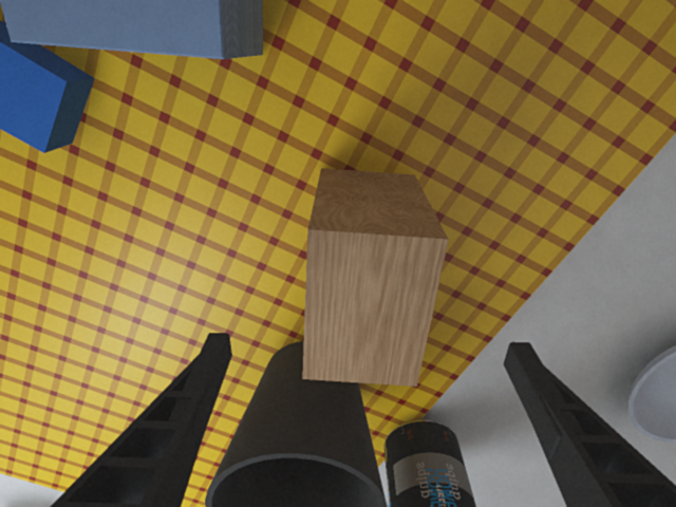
Between the block @ [370, 278] and the cup @ [299, 432], the lens is nearest to the block.
The range from the camera to the spot at [336, 436] is 18.2 centimeters.
The picture puts the spot at [111, 392] at a depth of 27.6 centimeters.
